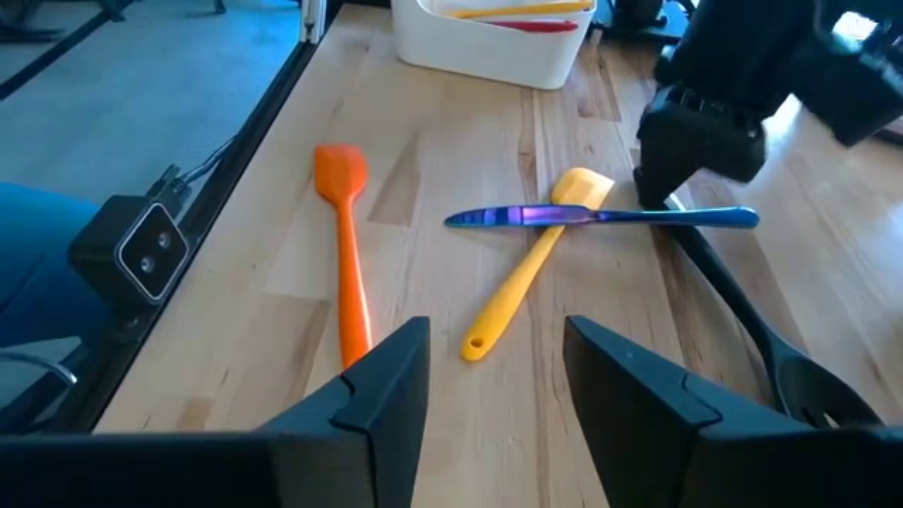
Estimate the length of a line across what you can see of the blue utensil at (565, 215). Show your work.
Actual size ~ 22.5 cm
Opposite edges: (453, 215), (758, 217)
Apparent size = sqrt((758 - 453)**2 + (217 - 215)**2) = 305 px
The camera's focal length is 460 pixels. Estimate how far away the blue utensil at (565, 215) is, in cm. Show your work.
Depth = focal length * actual size / apparent size = 460 * 22.5 / 305 = 33.9 cm
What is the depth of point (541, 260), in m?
0.31
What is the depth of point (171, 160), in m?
1.51
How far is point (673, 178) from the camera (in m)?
0.28
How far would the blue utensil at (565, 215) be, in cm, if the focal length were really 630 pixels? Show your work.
Depth = focal length * actual size / apparent size = 630 * 22.5 / 305 = 46.5 cm
